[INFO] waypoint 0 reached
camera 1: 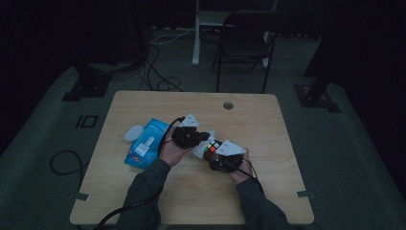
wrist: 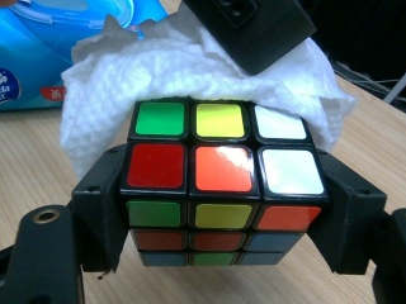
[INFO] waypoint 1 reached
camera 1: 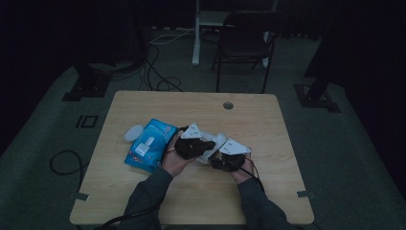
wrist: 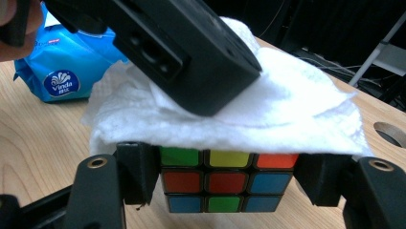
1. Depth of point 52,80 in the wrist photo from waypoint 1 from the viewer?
Approximately 214 mm
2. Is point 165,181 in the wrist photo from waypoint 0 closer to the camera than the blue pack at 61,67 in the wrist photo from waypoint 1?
Yes
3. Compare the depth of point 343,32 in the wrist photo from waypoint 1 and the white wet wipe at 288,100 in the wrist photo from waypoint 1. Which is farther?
Point 343,32 in the wrist photo from waypoint 1
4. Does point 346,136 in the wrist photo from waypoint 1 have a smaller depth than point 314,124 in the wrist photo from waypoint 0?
Yes
